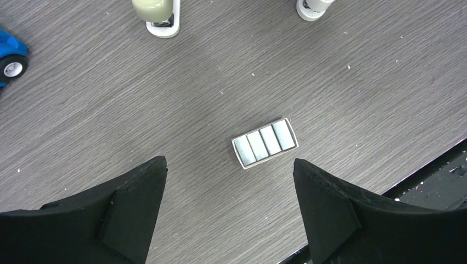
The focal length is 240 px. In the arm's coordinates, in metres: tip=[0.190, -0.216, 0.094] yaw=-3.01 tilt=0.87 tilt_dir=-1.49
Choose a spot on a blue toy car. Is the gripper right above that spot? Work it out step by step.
Blue toy car: at (14, 49)
Where the gripper would land: (225, 151)
Gap right in the image ≈ -0.176 m
Gap up in the image ≈ 0.088 m
Image right, in the arm's axes = (cos(yaw), sin(yaw)) = (cos(-3.01), sin(-3.01)) = (-0.991, -0.131)
Image up, in the arm's axes = (-sin(yaw), cos(yaw)) = (0.131, -0.991)
Move = gap right × image right + gap up × image up = -0.176 × (-0.991, -0.131) + 0.088 × (0.131, -0.991) = (0.186, -0.064) m
New position = tip + move = (0.190, -0.216) + (0.186, -0.064) = (0.376, -0.280) m
Length of the move = √(0.186² + (-0.064)²) = 0.197 m
Lined up (within 0.02 m)? 0.197 ≥ 0.02, so no
